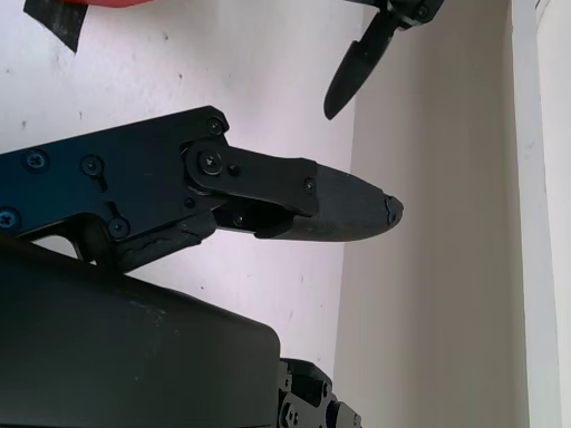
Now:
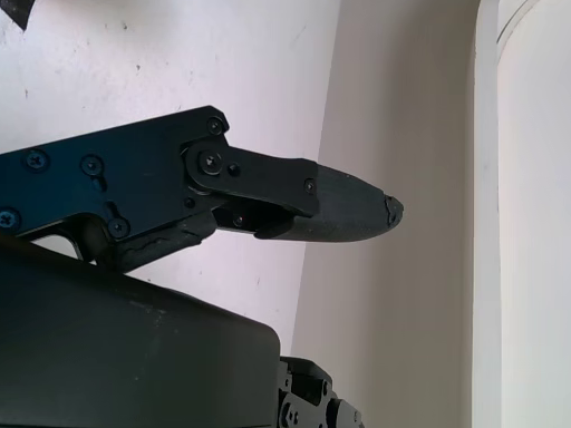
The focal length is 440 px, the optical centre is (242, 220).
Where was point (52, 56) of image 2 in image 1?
[102, 75]
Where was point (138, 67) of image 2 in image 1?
[181, 76]
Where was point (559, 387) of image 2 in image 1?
out of view
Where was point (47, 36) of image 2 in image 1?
[96, 56]
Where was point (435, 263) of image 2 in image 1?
[480, 250]
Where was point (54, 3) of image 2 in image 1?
[100, 23]
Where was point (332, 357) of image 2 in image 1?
[379, 350]
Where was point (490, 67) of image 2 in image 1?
[529, 41]
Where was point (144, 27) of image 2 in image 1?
[184, 35]
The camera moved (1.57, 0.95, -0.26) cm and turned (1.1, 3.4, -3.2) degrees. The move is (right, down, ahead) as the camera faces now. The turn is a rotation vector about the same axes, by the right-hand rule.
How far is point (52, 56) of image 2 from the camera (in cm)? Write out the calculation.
Same point in image 1: (102, 75)
Lens distortion: small
Corrected for the turn = (102, 75) rotated by (-1.1, -3.4, 3.2) degrees = (82, 73)
Parallax in x = 82 - 52 = 30 px
Pixels from centre = 82 - 242 = -160 px
Depth = (focal length × move right - pixels from centre × move ahead) / parallax = (440 × 1.57 - (-160) × (-0.26)) / 30 = (690.8 - 41.6) / 30 = 649.2 / 30 = 21.6 cm
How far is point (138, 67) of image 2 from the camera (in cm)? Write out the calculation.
Same point in image 1: (181, 76)
Lens distortion: small
Corrected for the turn = (181, 76) rotated by (-1.1, -3.4, 3.2) degrees = (163, 80)
Parallax in x = 163 - 138 = 25 px
Pixels from centre = 163 - 242 = -79 px
Depth = (focal length × move right - pixels from centre × move ahead) / parallax = (440 × 1.57 - (-79) × (-0.26)) / 25 = (690.8 - 20.54) / 25 = 670.26 / 25 = 26.8 cm
